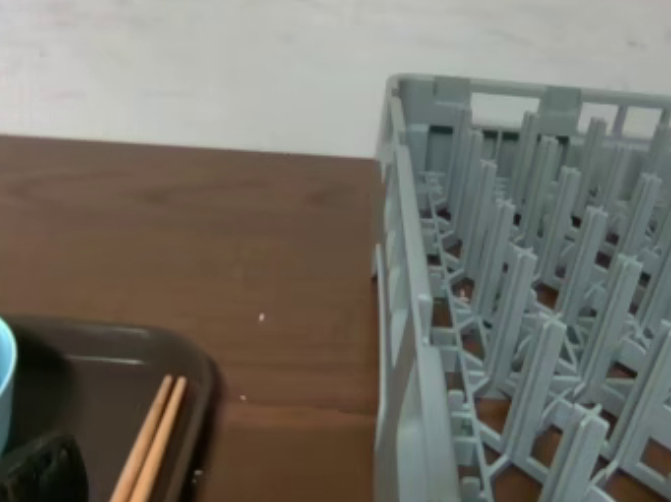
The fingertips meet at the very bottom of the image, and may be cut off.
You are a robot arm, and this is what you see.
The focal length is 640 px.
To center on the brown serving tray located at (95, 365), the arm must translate left.
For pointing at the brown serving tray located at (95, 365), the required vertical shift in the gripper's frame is down.
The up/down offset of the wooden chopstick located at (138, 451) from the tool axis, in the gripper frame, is 131 millimetres down.
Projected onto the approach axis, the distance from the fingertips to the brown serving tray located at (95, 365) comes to 213 millimetres.
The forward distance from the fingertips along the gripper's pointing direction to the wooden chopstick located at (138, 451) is 151 millimetres.
